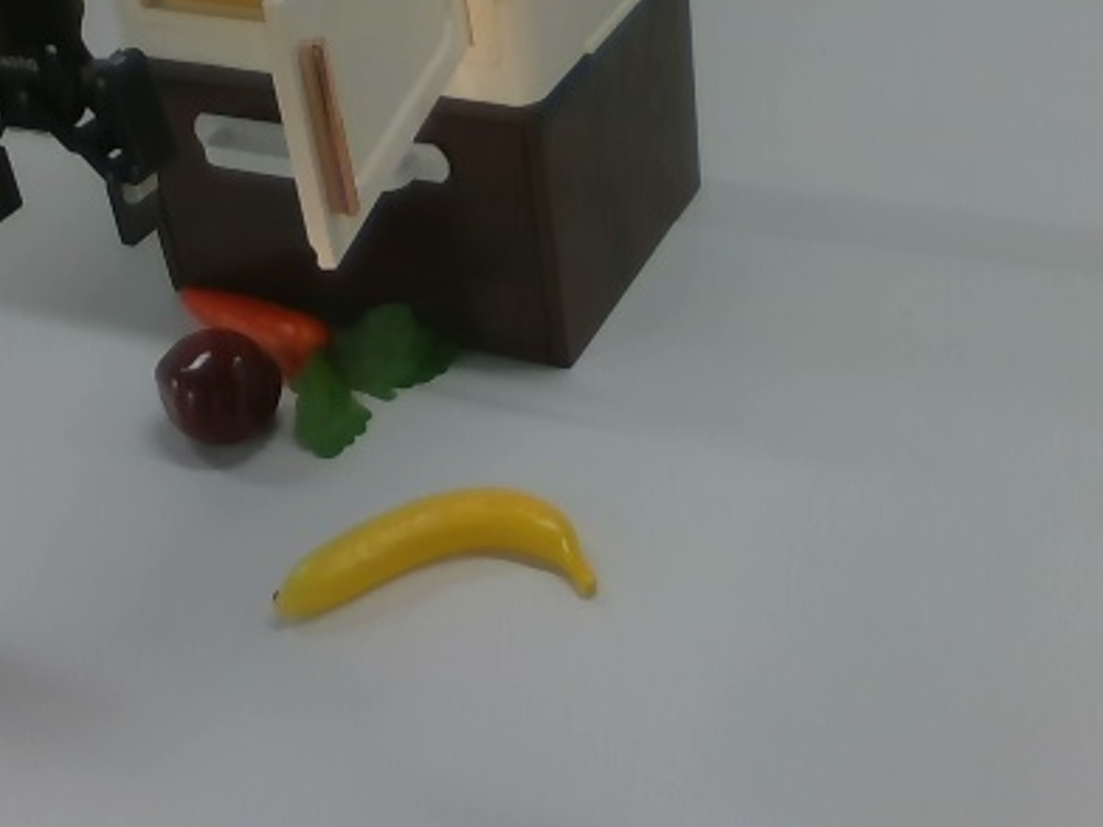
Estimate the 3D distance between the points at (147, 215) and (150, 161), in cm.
4.3
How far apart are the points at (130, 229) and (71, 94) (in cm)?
7.8
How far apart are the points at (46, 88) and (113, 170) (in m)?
0.051
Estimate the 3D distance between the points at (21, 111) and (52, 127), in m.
0.025
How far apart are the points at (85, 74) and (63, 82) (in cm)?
1.2
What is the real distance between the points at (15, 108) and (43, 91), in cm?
2.6
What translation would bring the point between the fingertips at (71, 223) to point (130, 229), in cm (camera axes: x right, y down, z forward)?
3.8, 0.4, -3.3
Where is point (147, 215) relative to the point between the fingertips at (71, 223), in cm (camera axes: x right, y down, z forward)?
4.6, -0.3, -3.0
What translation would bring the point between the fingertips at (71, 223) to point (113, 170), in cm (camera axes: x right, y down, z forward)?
3.5, -2.5, -5.8
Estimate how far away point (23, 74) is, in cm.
84.5
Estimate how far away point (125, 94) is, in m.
0.826
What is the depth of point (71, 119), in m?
0.857
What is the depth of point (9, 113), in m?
0.867
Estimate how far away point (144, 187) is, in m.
0.870
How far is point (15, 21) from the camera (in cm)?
81.0
